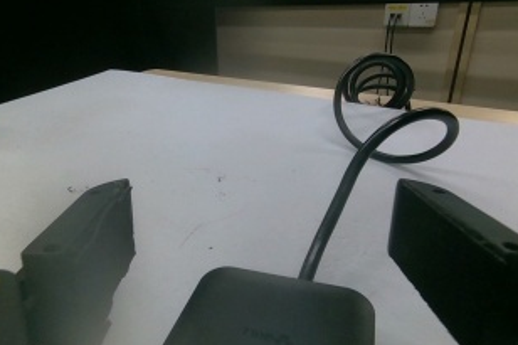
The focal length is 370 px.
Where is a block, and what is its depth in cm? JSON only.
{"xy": [264, 325], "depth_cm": 11.3}
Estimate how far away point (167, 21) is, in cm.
126.7
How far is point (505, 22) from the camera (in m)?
1.187
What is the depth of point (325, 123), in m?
0.386
